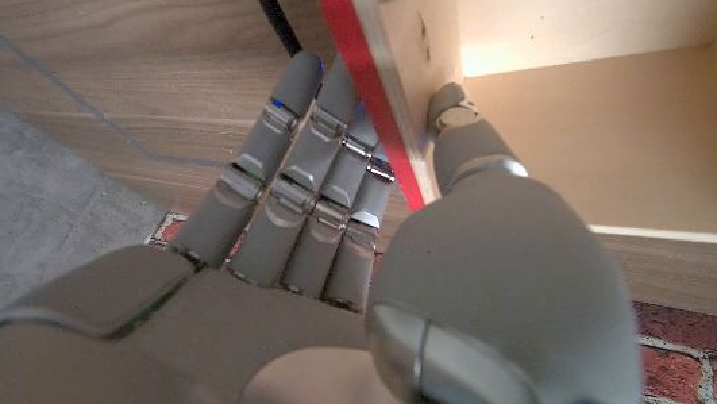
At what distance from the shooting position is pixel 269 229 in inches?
3.88

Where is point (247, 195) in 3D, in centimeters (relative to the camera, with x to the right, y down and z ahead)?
(-3.9, -0.2, 10.1)

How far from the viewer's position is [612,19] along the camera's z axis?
0.148m

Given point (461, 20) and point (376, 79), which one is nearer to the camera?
point (376, 79)

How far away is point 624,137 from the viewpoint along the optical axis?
0.146 m

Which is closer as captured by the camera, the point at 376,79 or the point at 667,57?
the point at 376,79

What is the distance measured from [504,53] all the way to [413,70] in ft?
0.324

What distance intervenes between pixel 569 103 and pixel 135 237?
820mm

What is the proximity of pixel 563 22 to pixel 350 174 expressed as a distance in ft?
0.406

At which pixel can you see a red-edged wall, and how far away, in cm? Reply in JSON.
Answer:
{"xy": [392, 70], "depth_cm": 8.6}

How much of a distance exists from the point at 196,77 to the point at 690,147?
32.5 centimetres

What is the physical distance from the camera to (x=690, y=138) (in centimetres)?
13.9

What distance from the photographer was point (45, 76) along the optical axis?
1.082ft

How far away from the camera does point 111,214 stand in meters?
0.613

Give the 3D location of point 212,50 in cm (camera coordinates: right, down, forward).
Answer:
(-11.8, -11.2, 23.7)

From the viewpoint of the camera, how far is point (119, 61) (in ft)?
0.899

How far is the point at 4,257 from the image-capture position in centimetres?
45.9

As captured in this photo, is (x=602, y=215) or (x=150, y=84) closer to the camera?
(x=602, y=215)
